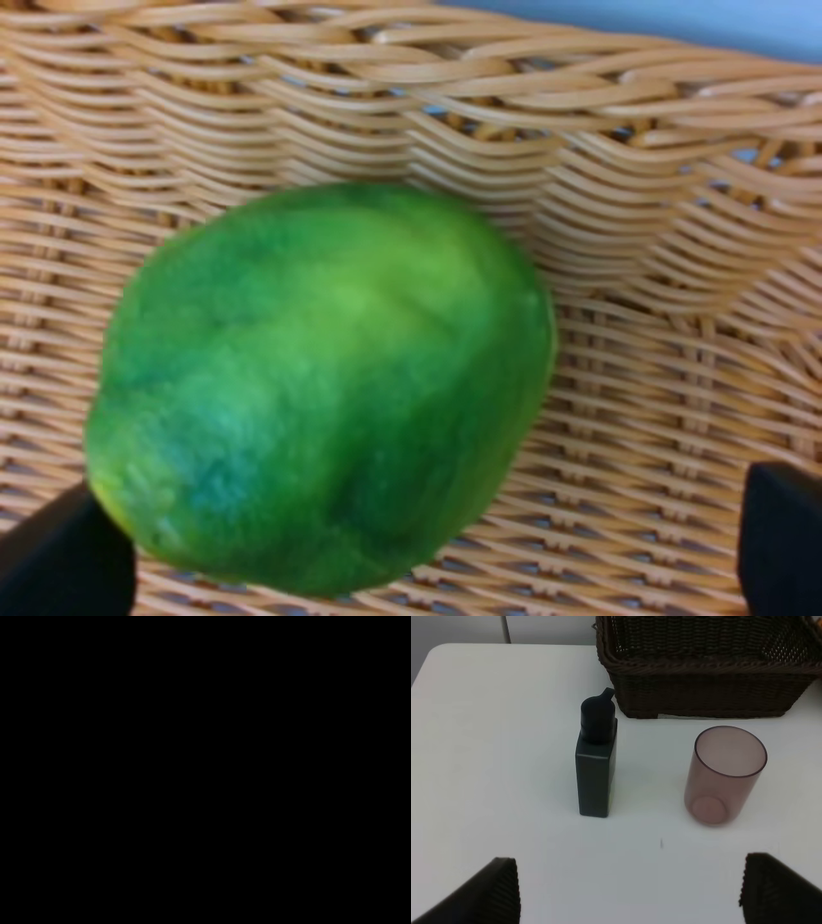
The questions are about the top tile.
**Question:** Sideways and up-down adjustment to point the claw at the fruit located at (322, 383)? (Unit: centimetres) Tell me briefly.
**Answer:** Roughly 1.6 centimeters left and 2.7 centimeters up.

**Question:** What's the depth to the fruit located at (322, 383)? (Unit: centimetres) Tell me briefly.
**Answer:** Looks like 10.1 centimeters.

